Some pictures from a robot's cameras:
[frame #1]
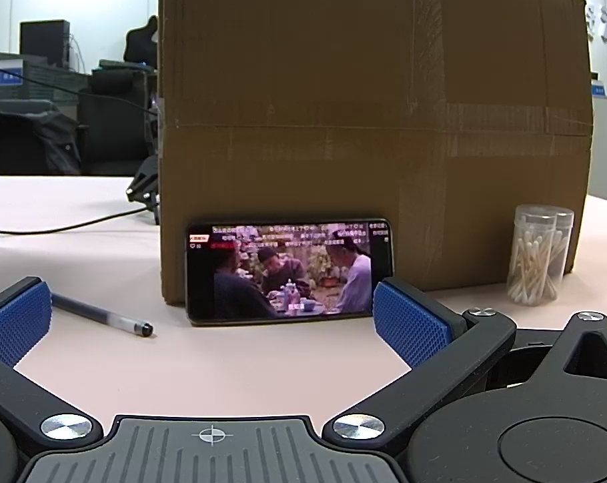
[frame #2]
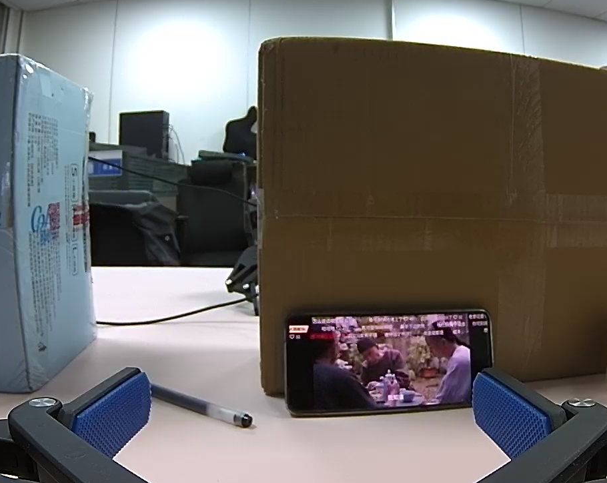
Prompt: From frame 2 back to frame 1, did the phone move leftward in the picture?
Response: yes

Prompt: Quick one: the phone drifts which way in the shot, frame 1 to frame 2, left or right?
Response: right

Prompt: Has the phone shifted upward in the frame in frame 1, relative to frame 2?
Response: yes

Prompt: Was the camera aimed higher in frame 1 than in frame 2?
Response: no

